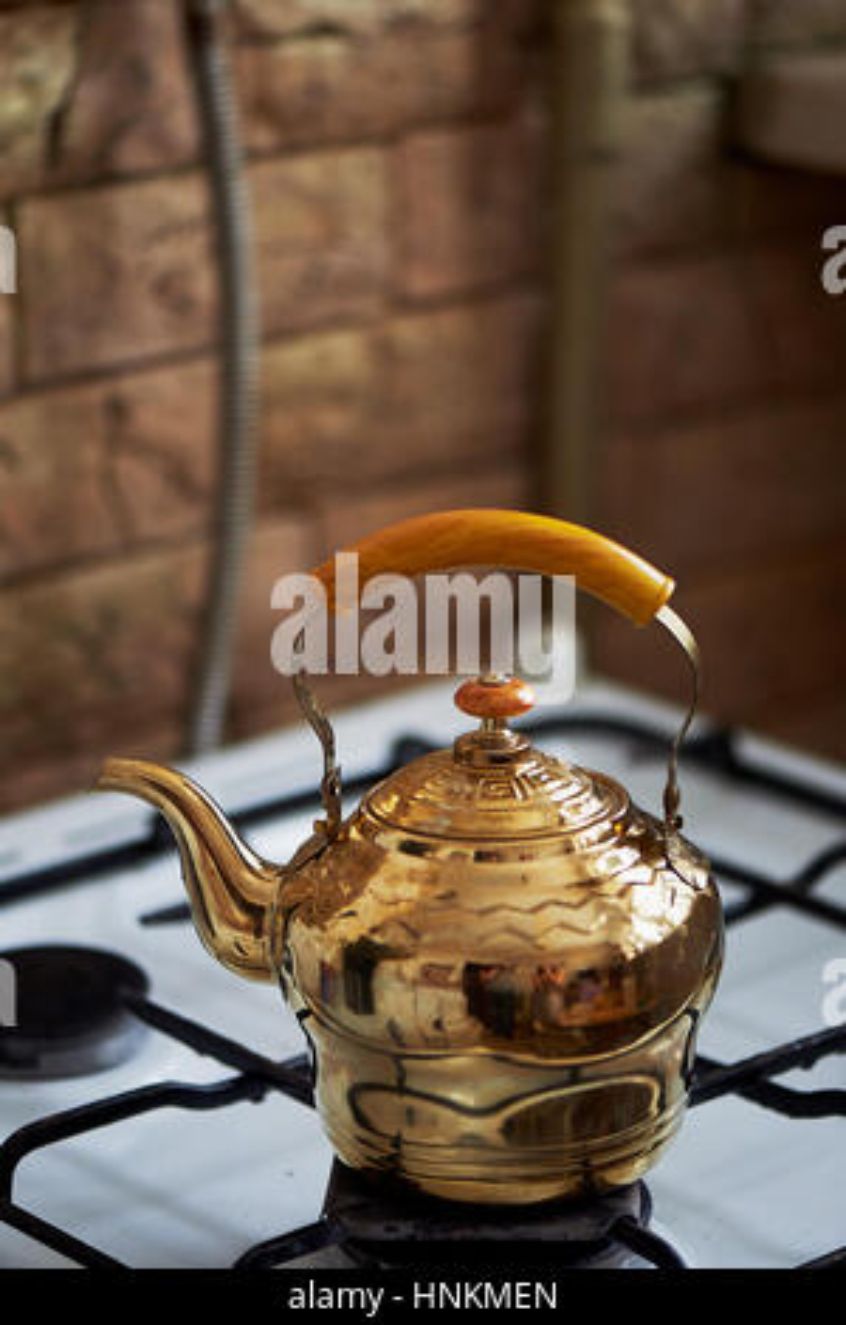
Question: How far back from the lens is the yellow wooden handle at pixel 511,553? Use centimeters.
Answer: 117.7 centimeters

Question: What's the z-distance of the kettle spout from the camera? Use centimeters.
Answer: 127.1 centimeters

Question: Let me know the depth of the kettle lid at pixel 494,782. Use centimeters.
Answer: 120.3 centimeters

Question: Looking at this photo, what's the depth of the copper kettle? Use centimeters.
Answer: 116.4 centimeters

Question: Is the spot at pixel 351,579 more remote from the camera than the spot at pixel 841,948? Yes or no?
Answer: no

